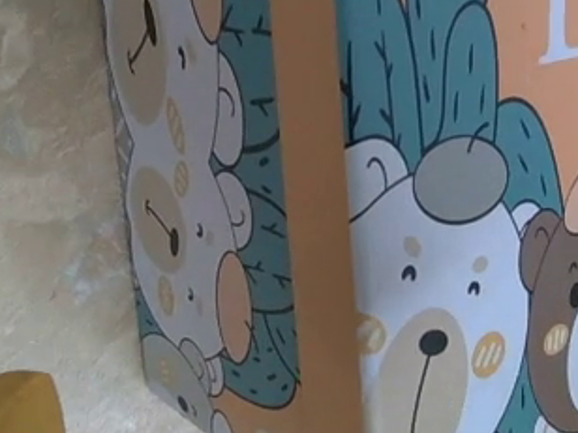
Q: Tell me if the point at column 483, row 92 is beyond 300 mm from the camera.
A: No
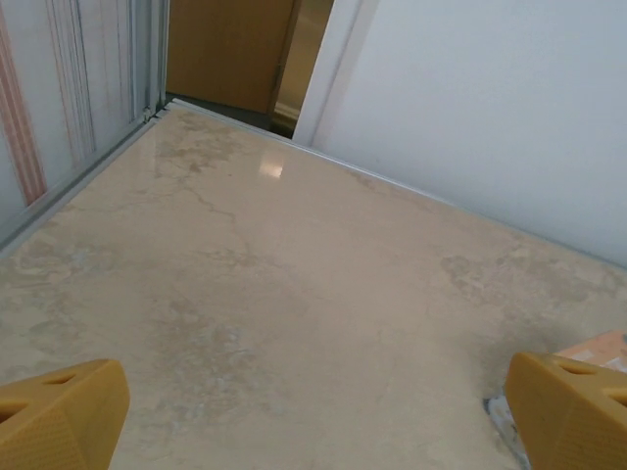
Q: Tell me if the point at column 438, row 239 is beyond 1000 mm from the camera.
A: No
